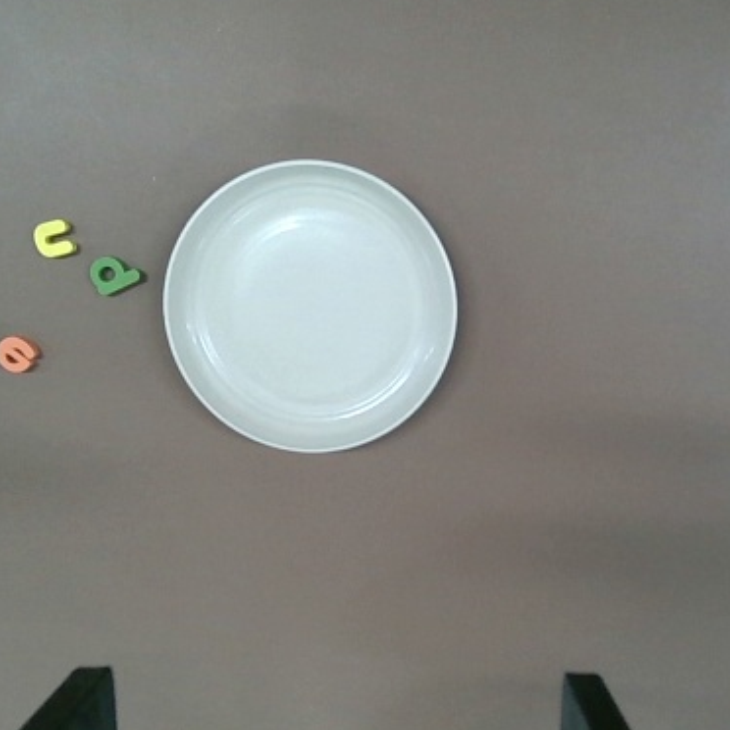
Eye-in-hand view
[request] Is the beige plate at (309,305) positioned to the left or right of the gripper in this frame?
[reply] Confirmed: left.
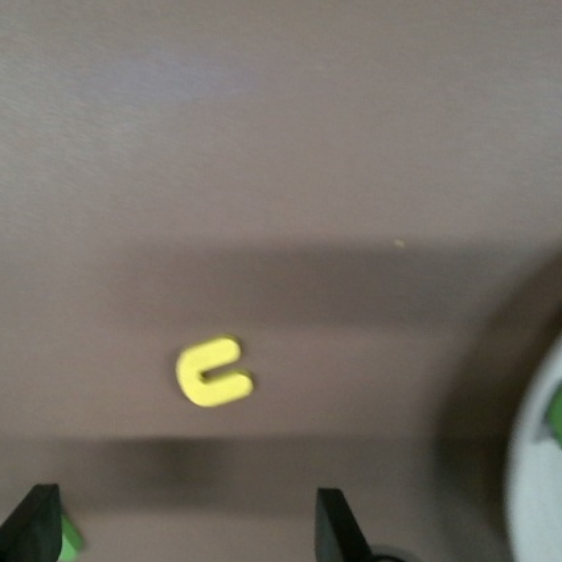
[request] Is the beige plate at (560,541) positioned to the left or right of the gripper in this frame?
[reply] Confirmed: right.
